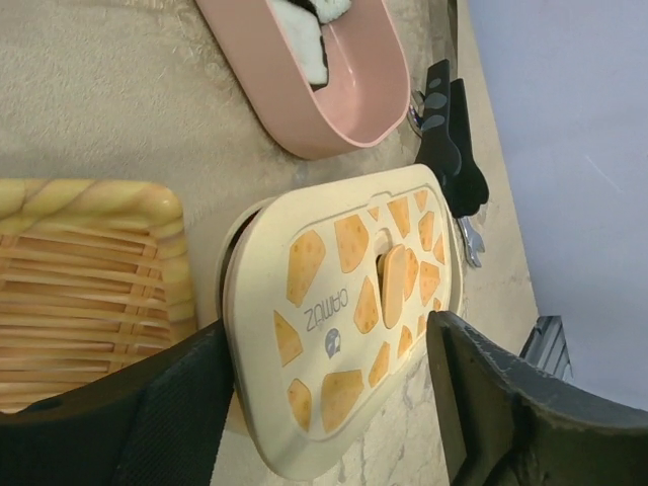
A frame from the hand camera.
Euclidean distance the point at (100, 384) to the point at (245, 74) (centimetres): 16.2
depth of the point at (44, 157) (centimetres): 15.8
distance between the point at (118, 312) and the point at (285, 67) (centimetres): 12.1
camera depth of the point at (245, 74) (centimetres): 21.0
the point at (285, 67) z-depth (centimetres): 19.4
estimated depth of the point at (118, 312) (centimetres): 14.5
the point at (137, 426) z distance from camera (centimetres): 7.6
